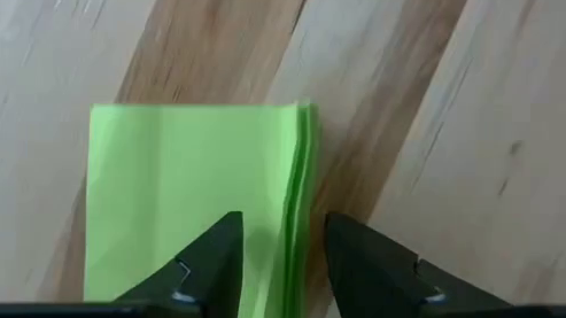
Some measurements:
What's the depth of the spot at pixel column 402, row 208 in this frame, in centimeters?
That's 11.5 centimeters.
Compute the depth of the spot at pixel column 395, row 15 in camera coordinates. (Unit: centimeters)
Estimated at 11.5 centimeters.
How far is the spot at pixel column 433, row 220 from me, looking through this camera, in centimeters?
Approximately 11.5 centimeters.
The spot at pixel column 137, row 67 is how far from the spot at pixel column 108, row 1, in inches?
I'd say 0.9 inches.
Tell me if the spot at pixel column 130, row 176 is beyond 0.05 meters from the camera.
Yes
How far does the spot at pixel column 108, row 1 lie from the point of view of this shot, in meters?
Its depth is about 0.114 meters.
